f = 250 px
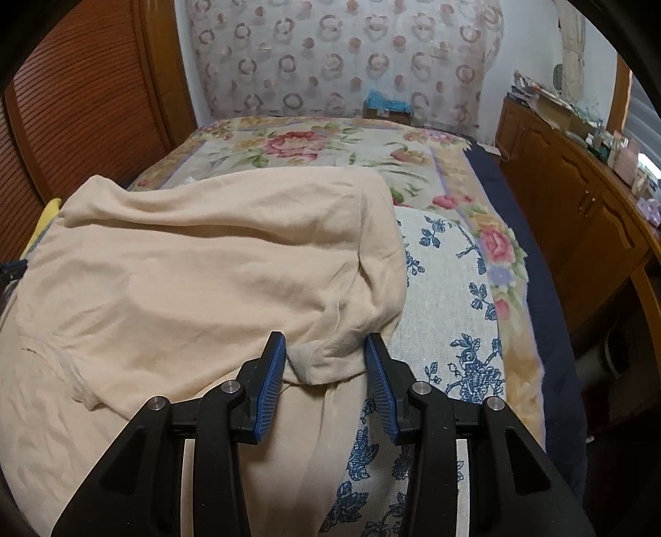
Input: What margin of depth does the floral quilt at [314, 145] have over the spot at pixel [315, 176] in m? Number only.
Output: 0.74
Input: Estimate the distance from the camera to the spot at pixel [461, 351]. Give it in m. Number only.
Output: 0.12
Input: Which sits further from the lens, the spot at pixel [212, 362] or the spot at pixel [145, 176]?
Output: spot at pixel [145, 176]
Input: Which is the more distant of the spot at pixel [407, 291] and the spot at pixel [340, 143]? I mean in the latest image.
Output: spot at pixel [340, 143]
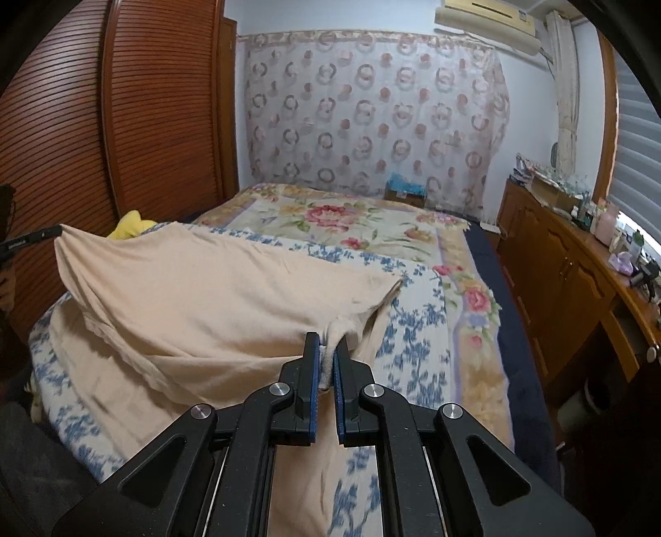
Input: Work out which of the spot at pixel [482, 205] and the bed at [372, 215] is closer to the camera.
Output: bed at [372, 215]
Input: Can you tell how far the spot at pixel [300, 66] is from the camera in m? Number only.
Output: 1.62
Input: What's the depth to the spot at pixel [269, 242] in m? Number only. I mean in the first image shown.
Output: 0.17
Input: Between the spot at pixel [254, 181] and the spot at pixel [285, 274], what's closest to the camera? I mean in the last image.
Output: spot at pixel [285, 274]
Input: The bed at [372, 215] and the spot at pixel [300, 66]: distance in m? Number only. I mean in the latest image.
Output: 1.54
